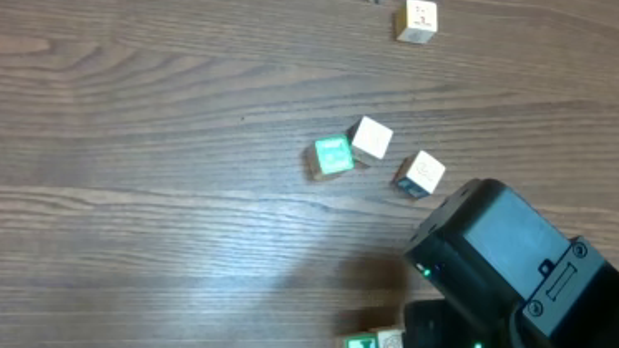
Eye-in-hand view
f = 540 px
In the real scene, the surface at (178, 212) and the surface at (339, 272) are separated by 0.148 meters, point to point.
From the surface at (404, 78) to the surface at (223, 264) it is 0.249 meters.
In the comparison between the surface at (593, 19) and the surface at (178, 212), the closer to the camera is the surface at (178, 212).
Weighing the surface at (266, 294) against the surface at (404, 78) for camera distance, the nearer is the surface at (266, 294).
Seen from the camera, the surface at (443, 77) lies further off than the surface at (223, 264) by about 0.091 meters.
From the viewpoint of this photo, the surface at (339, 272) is 0.475 meters away.
